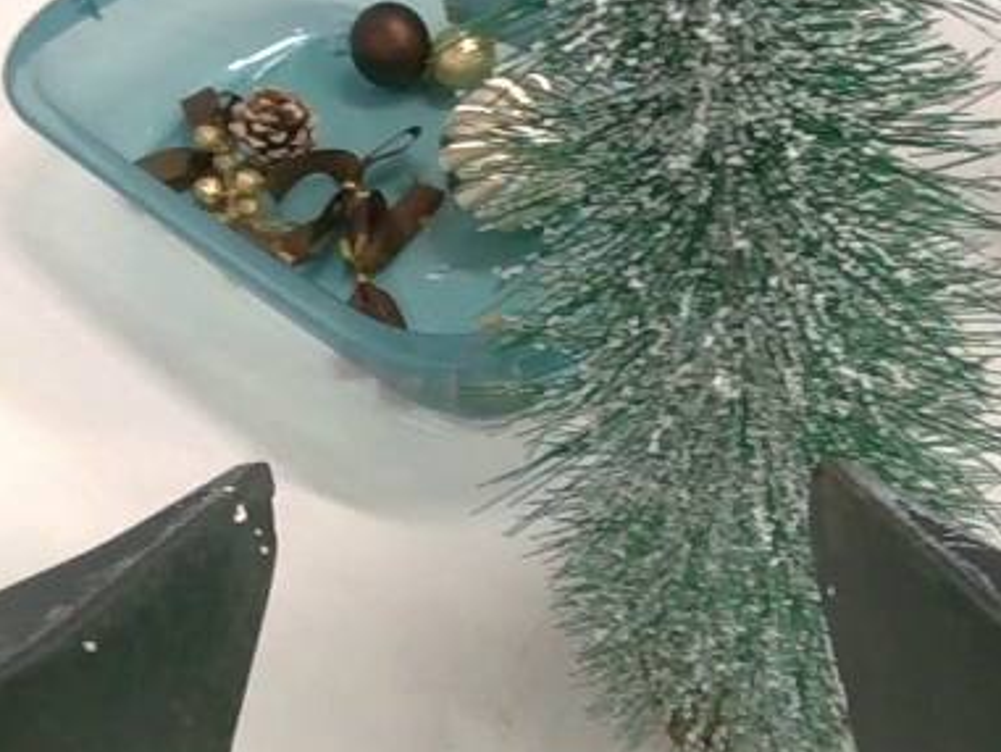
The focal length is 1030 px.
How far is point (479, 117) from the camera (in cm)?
49.3
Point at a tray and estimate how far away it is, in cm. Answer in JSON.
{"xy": [237, 3], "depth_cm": 61.2}
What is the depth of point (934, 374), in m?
0.21
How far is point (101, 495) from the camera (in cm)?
45.5
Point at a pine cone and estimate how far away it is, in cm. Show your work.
Location: (271, 122)
Endpoints: (234, 145), (307, 108)
Apparent size = sqrt((307 - 234)**2 + (145 - 108)**2) = 82 px
Real size ~ 4.4 cm
Distance = focal length * real size / apparent size = 1030 * 4.4 / 82 = 55.3 cm
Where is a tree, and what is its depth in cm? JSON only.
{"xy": [768, 290], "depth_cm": 18.7}
